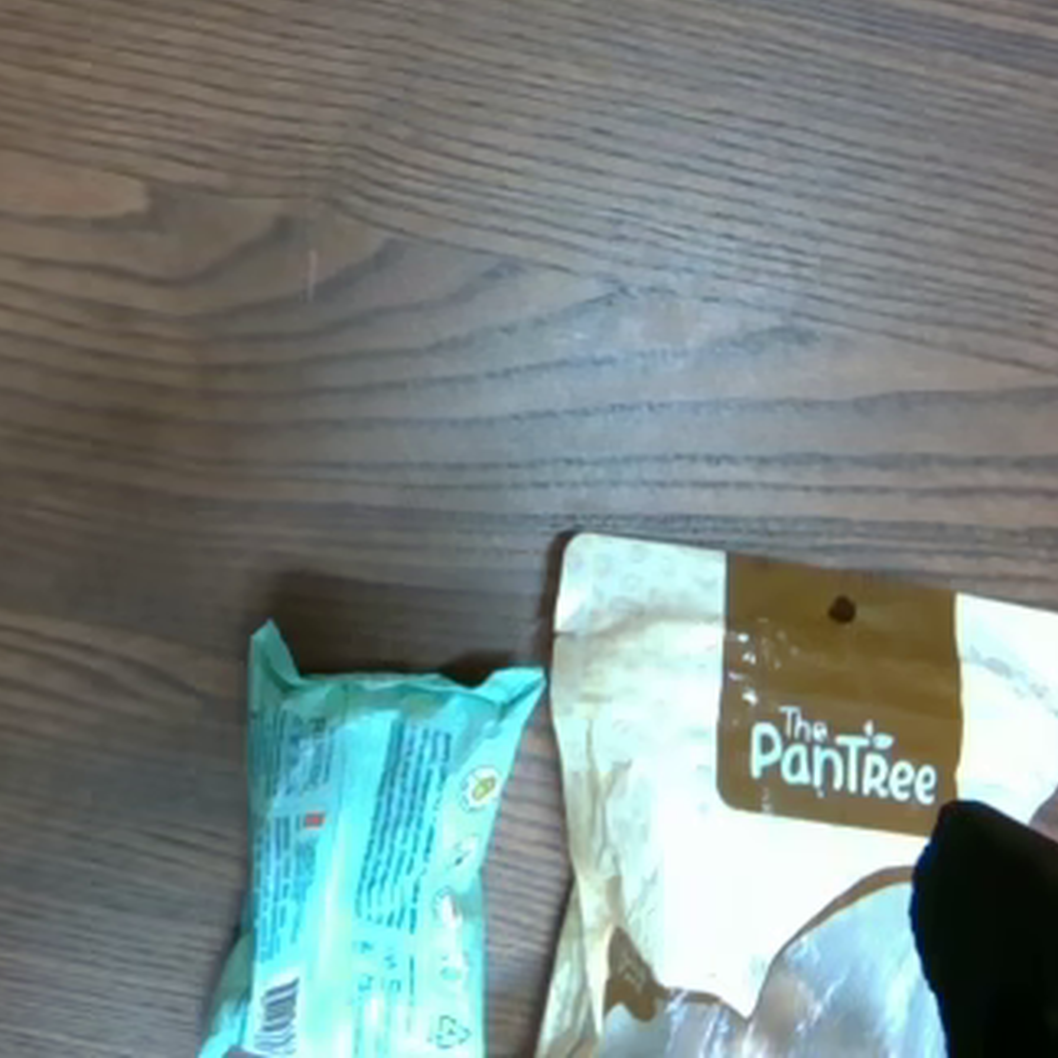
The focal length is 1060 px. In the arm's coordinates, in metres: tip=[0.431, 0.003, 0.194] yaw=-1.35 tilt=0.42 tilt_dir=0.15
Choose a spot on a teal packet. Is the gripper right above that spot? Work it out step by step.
Teal packet: at (379, 750)
Where the gripper would land: (379, 568)
Gap right in the picture ≈ 0.000 m
Gap up in the picture ≈ -0.042 m
Picture right, in the arm's axes = (cos(yaw), sin(yaw)) = (cos(-1.35), sin(-1.35)) = (0.219, -0.976)
Picture up, in the arm's axes = (-sin(yaw), cos(yaw)) = (0.976, 0.219)
Move = gap right · picture right + gap up · picture up = 0.000 · (0.219, -0.976) + (-0.042) · (0.976, 0.219) = (-0.041, -0.009) m
Goal = tip + move = (0.431, 0.003) + (-0.041, -0.009) = (0.390, -0.006) m
Distance to move = √((-0.041)² + (-0.009)²) = 0.042 m
Lined up (within 0.02 m)? 0.042 ≥ 0.02, so no
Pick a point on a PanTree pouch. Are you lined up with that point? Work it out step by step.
PanTree pouch: at (789, 701)
Where the gripper would land: (379, 568)
Gap right in the picture ≈ 0.107 m
Gap up in the picture ≈ -0.031 m
Picture right, in the arm's axes = (cos(yaw), sin(yaw)) = (cos(-1.35), sin(-1.35)) = (0.219, -0.976)
Picture up, in the arm's axes = (-sin(yaw), cos(yaw)) = (0.976, 0.219)
Move = gap right · picture right + gap up · picture up = 0.107 · (0.219, -0.976) + (-0.031) · (0.976, 0.219) = (-0.007, -0.111) m
Goal = tip + move = (0.431, 0.003) + (-0.007, -0.111) = (0.424, -0.108) m
Distance to move = √((-0.007)² + (-0.111)²) = 0.111 m
Lined up (within 0.02 m)? 0.111 ≥ 0.02, so no
